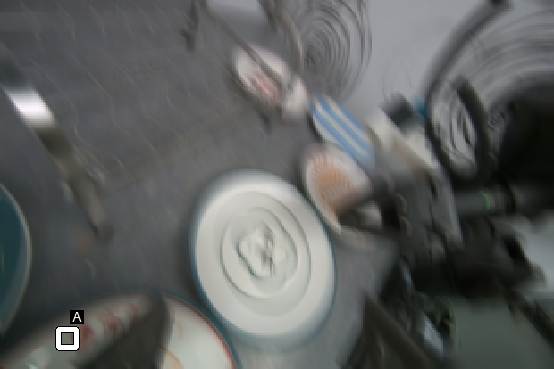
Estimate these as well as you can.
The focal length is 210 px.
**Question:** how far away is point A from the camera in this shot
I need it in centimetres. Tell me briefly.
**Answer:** Close to 15.4 cm.

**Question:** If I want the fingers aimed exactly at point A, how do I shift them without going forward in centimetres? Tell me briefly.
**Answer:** It needs 14.6 cm to the left and 7.6 cm down.

